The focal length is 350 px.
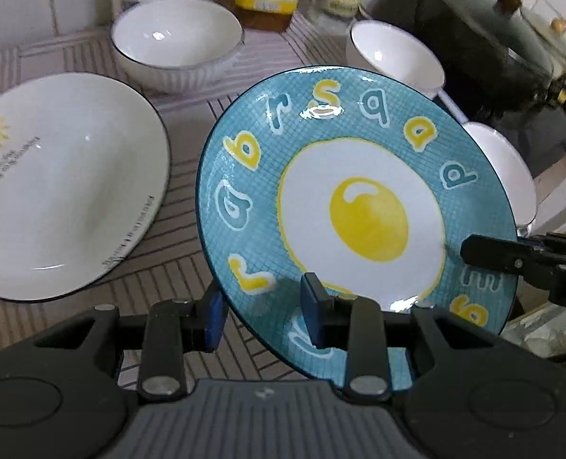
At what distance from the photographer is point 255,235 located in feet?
0.55

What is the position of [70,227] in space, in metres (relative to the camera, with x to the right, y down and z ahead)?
(-0.151, 0.000, 0.222)

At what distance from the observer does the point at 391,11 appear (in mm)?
574

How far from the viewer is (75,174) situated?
9.39 inches

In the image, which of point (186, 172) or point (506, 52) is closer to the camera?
point (186, 172)

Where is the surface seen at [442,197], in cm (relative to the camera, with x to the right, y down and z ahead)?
(10.2, -1.9, 21.0)

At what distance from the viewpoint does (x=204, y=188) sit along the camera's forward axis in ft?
0.49

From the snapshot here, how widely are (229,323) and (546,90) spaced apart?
1.809ft

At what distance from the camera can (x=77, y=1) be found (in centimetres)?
30.1

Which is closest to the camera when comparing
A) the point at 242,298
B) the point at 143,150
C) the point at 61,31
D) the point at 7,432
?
the point at 7,432

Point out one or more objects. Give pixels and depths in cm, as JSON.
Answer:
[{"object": "dark lidded wok", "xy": [491, 46], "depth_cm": 37.0}]

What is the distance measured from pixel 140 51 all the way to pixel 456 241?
33.1 cm

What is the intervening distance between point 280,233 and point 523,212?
0.27 m

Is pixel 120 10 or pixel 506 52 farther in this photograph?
pixel 506 52

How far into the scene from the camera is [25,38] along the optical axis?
297 millimetres

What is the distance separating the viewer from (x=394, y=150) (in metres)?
0.21

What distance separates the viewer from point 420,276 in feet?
0.63
